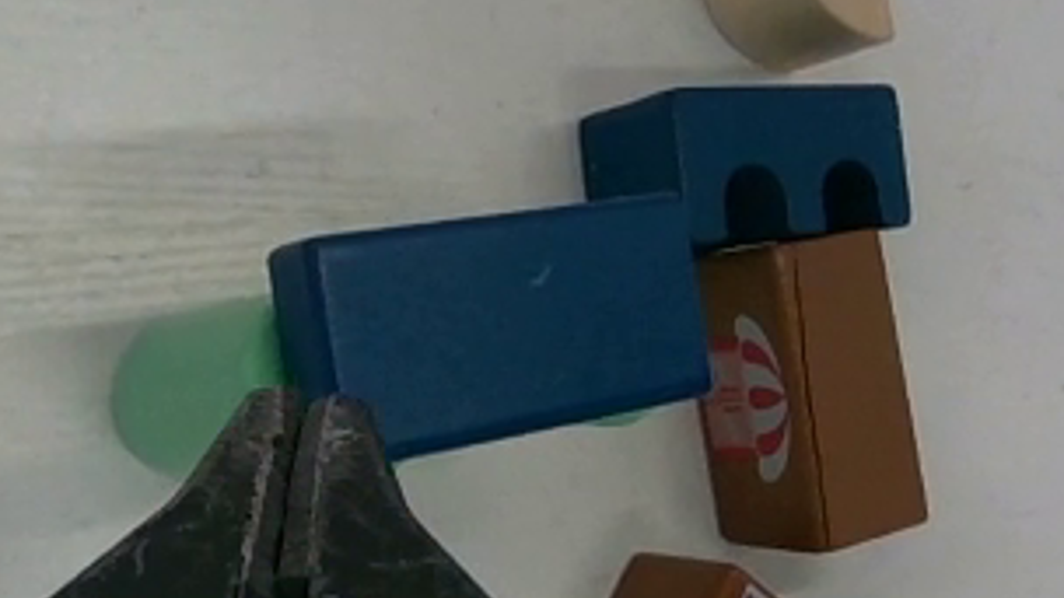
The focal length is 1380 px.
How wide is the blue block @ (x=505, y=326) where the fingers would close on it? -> about 2.9 cm
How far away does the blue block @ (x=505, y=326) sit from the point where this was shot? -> about 18.2 cm
